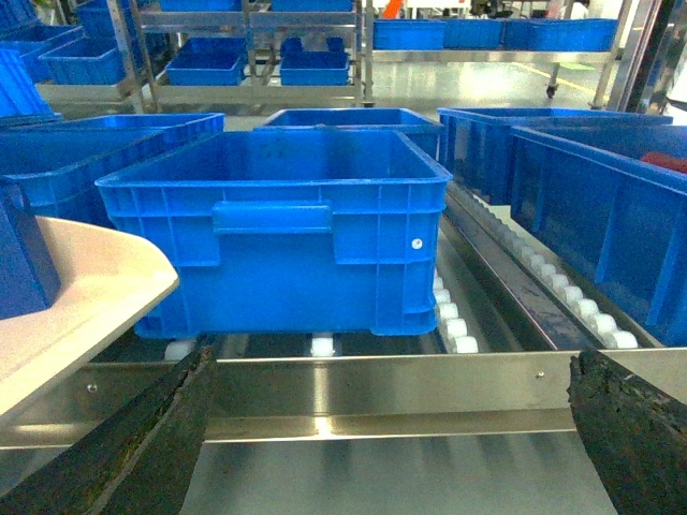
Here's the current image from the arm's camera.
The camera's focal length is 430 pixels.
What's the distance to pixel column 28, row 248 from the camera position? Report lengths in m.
0.286 m

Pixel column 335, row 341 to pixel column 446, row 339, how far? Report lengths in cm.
12.0 cm

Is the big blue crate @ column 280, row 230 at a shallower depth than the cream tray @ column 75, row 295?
no

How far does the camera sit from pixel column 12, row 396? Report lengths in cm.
21.5 cm

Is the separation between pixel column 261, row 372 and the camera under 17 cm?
no

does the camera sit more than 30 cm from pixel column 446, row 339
yes

